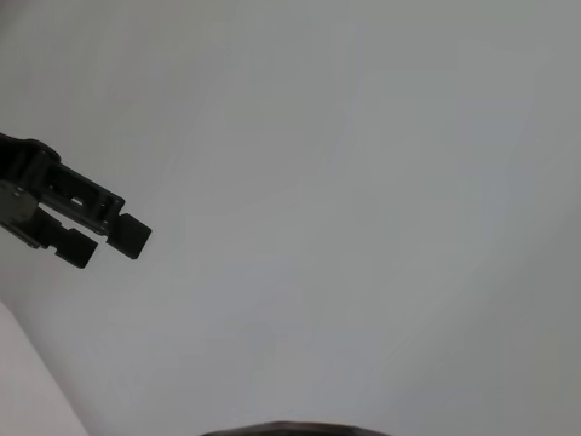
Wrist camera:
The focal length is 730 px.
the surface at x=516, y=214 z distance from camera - 19.4 inches.
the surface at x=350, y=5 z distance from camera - 26.8 inches.
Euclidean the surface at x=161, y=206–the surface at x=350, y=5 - 10.2 inches.
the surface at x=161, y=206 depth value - 28.2 inches.
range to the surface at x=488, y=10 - 22.9 inches.
